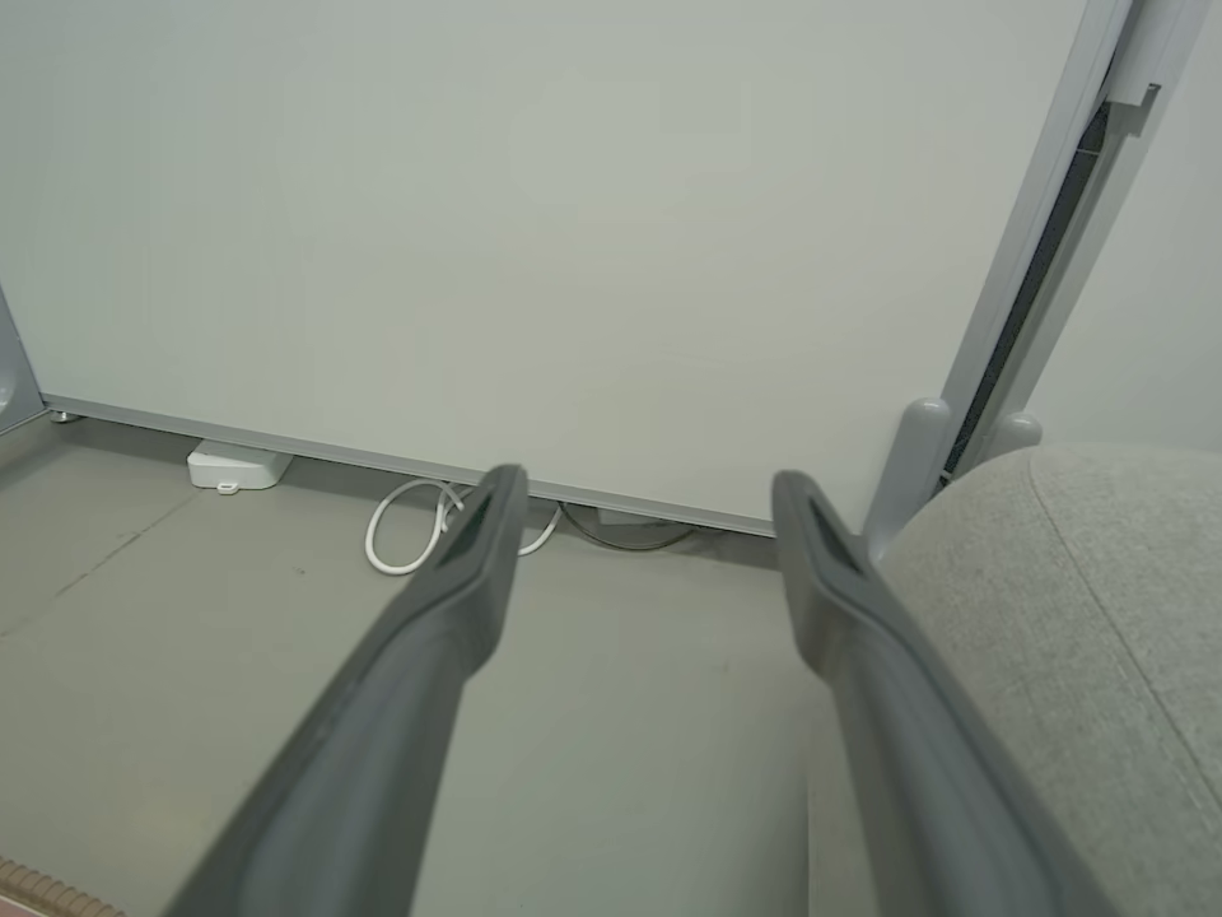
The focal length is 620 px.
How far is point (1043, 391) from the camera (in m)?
0.544
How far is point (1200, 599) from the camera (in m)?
0.186
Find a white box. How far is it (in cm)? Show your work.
Location: (232, 466)
Edge pixels: (187, 462), (280, 478)
Size in the image = sqrt((280 - 187)^2 + (478 - 462)^2) = 94 px
Actual size: about 10.1 cm
Distance from the camera = focal length * actual size / size in the image = 620 * 10.1 / 94 = 66.6 cm
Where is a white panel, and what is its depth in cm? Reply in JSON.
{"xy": [481, 191], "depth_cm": 51.4}
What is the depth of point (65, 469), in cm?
69.8
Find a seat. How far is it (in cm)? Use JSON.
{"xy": [1183, 637], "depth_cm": 17.7}
